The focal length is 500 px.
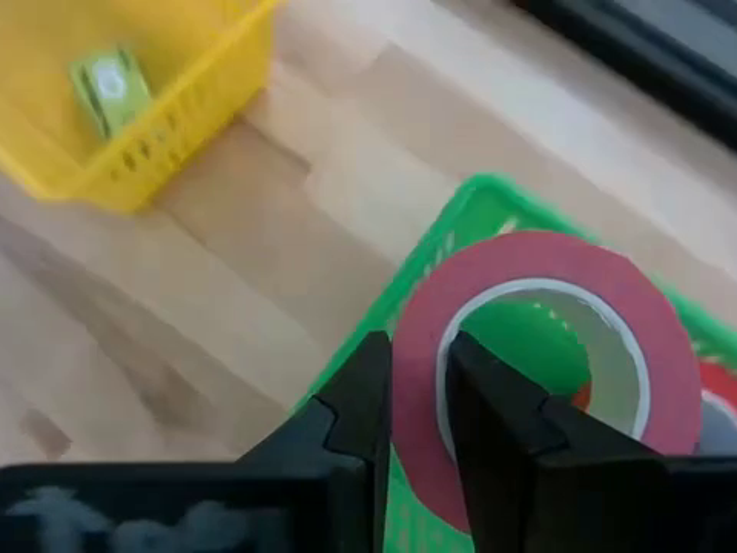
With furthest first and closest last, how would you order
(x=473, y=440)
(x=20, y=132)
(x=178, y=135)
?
(x=20, y=132), (x=178, y=135), (x=473, y=440)

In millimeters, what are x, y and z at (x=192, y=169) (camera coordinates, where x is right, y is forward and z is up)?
(-77, 221, 47)

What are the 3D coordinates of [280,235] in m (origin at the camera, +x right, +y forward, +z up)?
(-0.037, 0.214, 0.017)

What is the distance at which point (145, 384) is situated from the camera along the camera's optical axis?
7.77 inches

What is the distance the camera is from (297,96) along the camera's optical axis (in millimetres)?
231

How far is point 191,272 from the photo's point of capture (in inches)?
8.23

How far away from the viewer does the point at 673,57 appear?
0.22 m

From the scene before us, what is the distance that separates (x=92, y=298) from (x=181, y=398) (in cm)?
5.7

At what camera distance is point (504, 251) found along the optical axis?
109mm

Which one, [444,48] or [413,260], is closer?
[413,260]

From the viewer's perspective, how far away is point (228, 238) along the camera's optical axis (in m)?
0.21

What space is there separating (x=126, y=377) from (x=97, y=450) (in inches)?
1.13

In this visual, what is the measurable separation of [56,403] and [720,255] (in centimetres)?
28.2

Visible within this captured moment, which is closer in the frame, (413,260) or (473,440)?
(473,440)

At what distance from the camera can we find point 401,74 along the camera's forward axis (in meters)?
0.23

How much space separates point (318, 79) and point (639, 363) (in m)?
0.19

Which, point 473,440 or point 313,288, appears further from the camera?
point 313,288

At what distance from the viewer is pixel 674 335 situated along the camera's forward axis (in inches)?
4.12

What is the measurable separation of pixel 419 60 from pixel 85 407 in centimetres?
20.9

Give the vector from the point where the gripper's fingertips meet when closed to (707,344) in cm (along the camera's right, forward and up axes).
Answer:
(9.3, 4.3, -0.3)

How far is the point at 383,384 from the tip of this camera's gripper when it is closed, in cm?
3.2

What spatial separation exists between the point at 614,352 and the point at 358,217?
0.13 metres

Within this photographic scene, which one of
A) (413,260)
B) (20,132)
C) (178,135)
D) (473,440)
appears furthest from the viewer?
(20,132)

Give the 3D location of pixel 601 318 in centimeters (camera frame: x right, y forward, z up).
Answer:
(5.0, 10.7, -0.9)

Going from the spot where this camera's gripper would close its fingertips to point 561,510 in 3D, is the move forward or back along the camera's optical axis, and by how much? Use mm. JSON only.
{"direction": "back", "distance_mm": 54}

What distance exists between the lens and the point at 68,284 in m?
0.21

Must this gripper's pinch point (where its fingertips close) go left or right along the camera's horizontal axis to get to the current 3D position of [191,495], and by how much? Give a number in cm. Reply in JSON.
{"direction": "left", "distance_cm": 2.5}
